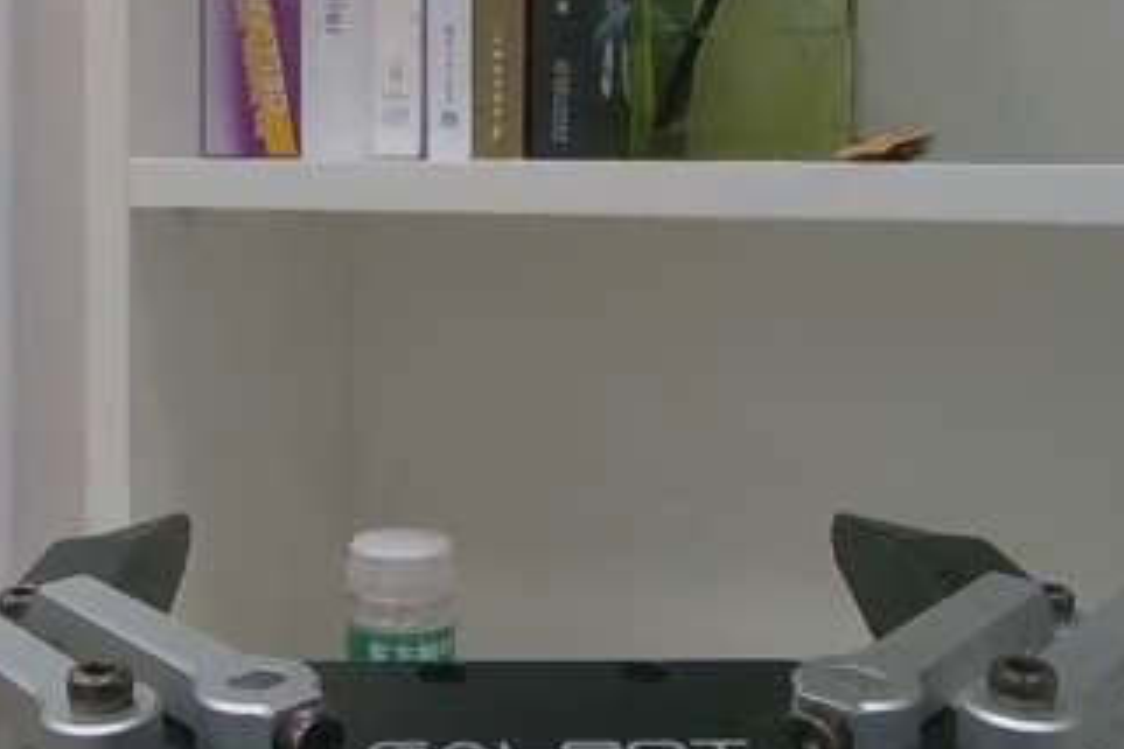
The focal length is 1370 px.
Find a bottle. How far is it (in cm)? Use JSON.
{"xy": [393, 565], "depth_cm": 49.5}
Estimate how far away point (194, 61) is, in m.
0.55
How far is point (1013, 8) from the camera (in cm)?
63.3
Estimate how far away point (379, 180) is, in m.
0.47
